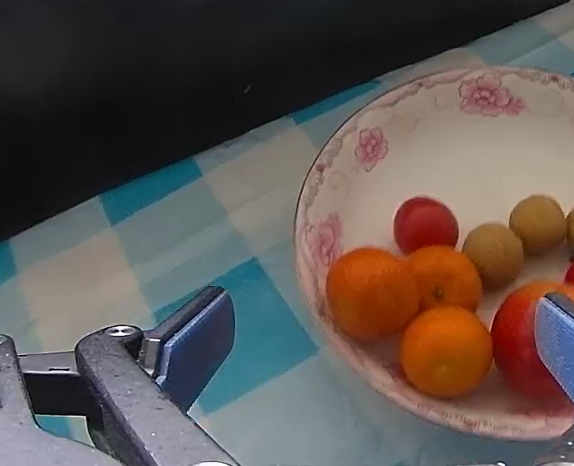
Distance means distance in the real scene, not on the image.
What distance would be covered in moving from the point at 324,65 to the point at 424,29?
0.058 metres

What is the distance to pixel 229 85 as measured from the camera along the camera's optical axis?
0.275 meters

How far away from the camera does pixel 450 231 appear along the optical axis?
0.219 metres

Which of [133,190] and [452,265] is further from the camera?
[133,190]

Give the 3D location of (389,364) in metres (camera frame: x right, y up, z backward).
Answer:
(0.033, -0.044, -0.195)

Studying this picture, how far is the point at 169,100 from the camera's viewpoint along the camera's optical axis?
0.269 metres

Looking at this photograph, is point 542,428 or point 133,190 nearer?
point 542,428

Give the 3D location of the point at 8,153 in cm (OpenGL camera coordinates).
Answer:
(-13.1, 3.3, -25.5)

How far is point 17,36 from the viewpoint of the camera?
0.222 metres

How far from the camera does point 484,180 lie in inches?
9.90

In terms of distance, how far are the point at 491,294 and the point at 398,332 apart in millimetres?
45

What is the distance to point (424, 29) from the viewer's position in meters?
0.294

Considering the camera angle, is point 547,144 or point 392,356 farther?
point 547,144

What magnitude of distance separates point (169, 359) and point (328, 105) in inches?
8.59

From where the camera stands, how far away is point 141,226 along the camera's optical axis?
274mm

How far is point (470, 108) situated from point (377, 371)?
0.441 ft

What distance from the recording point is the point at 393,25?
28.5 cm

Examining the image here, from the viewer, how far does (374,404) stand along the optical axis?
0.212m

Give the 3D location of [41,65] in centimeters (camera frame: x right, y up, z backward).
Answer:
(-10.7, 6.7, -23.4)

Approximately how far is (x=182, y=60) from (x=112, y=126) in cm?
4.5

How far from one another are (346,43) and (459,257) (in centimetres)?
13.3
